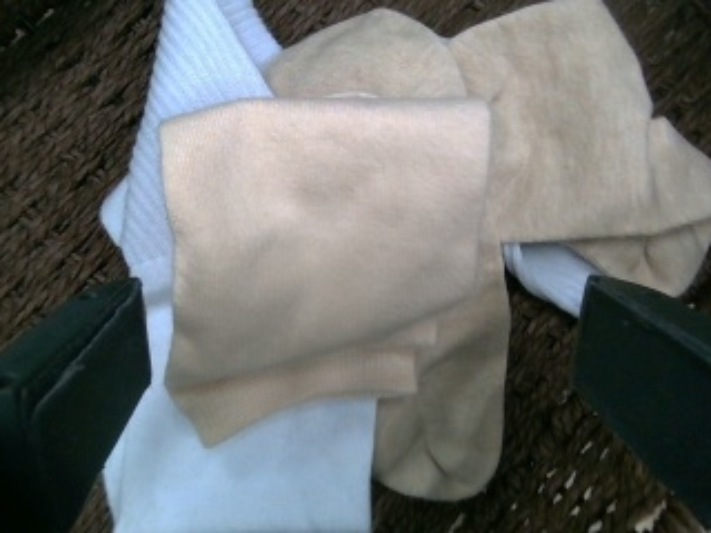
Going by depth from the camera, is the folded beige sock @ (325, 267) the nearer one relative to the white sock @ (254, 467)? Return a boolean. true
I want to know how far point (265, 354) is from the camera. No need to be exact. 5 in, roughly.
Point (518, 32) — depth? No need to be exact. Roughly 7 in from the viewpoint.
Does point (649, 125) fall at a range of less than 3 in from the camera? Return a boolean. false
How far into the scene is point (294, 407), counting from the camera? No need to be exact. The depth is 6 in.
What's the difference between how far point (616, 76) is and how far point (174, 154) is from the camera? No need to be exact. Roughly 2 in.
Checking: how far is the folded beige sock @ (325, 267) from the white sock @ (254, 467)? No need to be exact. 3 in
How far from the camera would you say point (574, 47) is? No need to be exact. I'd say 7 in.
